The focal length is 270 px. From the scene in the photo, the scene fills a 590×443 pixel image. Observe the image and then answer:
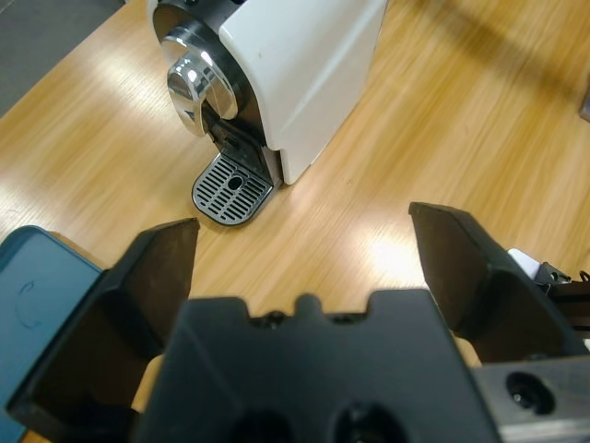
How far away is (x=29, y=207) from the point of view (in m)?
0.35

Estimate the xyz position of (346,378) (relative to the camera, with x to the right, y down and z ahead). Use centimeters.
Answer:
(0.7, 2.3, 4.4)

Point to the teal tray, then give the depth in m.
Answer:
(36,286), 0.326 m

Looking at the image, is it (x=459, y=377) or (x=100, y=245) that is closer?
(x=459, y=377)

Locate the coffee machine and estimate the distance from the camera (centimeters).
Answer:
(276, 74), 18.8 centimeters

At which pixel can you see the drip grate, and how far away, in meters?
[232, 186], 0.336 meters

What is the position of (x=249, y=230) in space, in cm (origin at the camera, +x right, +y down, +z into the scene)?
(-6.7, -1.2, 35.1)

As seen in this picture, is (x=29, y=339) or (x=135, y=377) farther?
(x=29, y=339)

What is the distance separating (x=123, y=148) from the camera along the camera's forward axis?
0.38m

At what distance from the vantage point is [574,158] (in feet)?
1.24

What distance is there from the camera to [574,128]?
39.1 cm

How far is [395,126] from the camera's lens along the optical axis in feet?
1.28

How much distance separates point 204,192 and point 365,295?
0.23m

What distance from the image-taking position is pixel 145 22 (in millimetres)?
430

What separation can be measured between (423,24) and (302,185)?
343mm

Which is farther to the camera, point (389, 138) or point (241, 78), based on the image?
point (389, 138)

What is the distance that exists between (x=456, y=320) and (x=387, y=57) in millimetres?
458

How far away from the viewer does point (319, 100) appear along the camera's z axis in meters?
0.27

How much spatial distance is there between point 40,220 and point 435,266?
46.2 cm

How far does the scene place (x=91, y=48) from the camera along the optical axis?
0.42m
